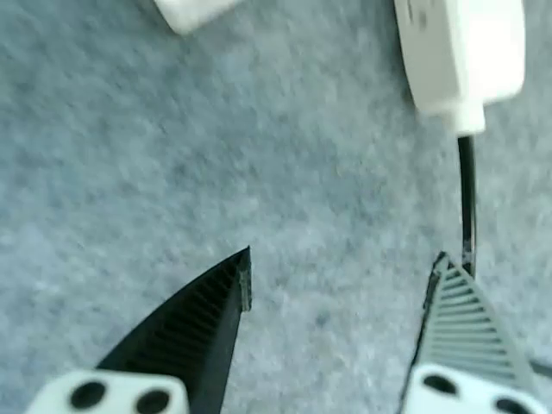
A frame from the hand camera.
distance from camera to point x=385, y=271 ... 0.14 meters
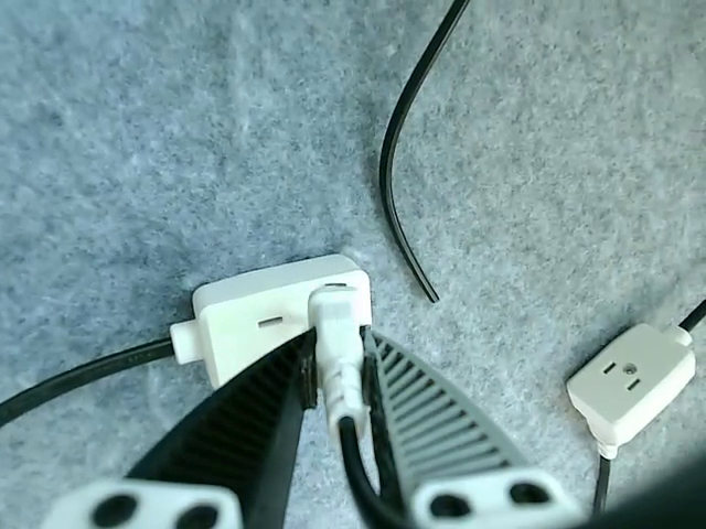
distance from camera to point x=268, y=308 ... 0.14 meters
